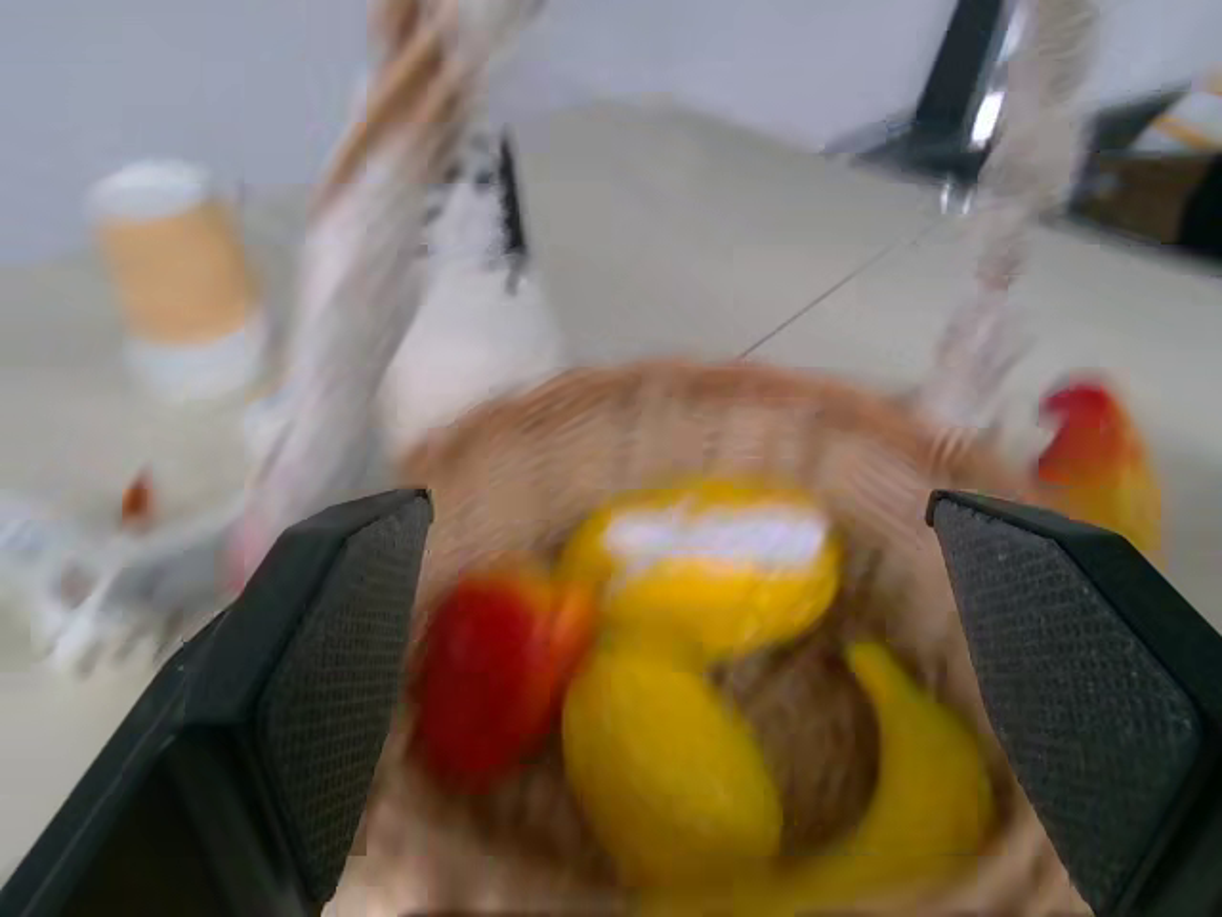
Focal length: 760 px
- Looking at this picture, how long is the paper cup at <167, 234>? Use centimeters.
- roughly 12 cm
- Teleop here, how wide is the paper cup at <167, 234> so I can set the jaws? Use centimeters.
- roughly 6 cm
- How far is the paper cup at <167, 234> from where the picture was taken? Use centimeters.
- roughly 37 cm
